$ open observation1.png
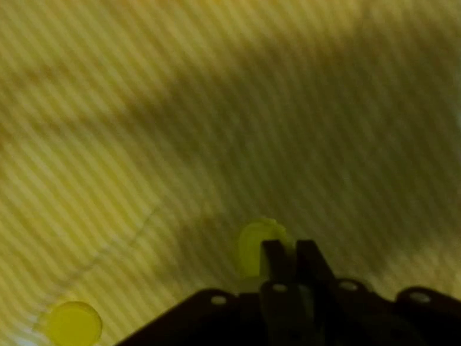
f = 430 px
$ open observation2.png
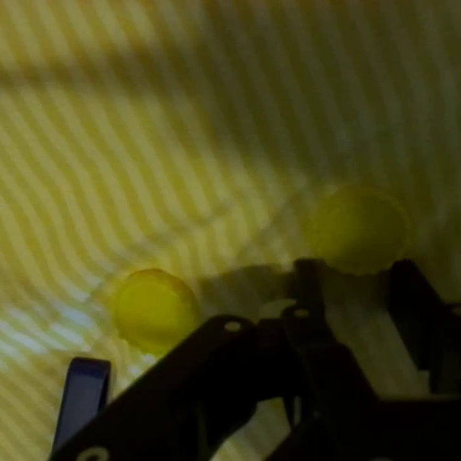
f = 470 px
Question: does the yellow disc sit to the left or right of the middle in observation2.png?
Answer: right

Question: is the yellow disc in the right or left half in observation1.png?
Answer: left

